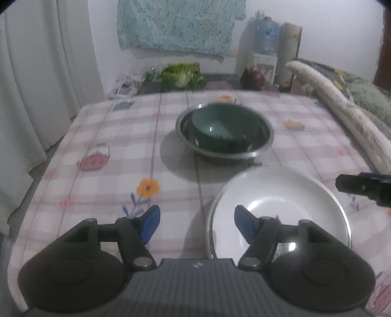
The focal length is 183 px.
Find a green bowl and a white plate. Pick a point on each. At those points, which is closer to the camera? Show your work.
Green bowl: pixel (225, 129), depth ~ 35.1 cm
White plate: pixel (281, 209), depth ~ 23.5 cm
Compare the depths: 23.5 < 35.1
Answer: white plate
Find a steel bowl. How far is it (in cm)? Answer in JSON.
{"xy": [264, 144], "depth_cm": 27.3}
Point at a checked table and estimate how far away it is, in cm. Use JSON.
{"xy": [102, 185], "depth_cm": 27.3}
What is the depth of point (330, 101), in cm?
49.0
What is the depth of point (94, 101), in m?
1.496
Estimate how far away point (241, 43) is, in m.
1.667
